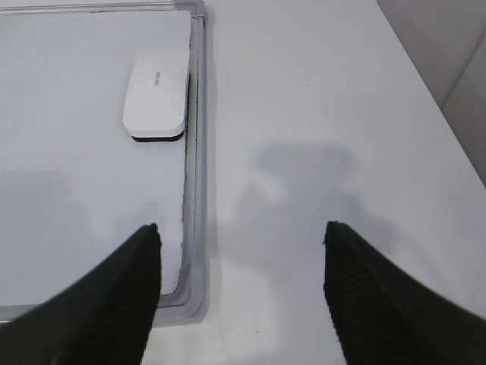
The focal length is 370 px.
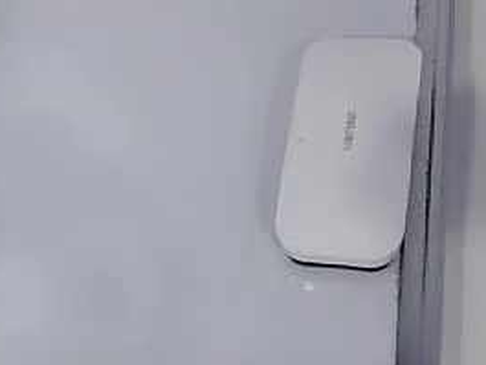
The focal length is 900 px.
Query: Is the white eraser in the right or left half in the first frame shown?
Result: left
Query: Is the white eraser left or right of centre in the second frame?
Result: right
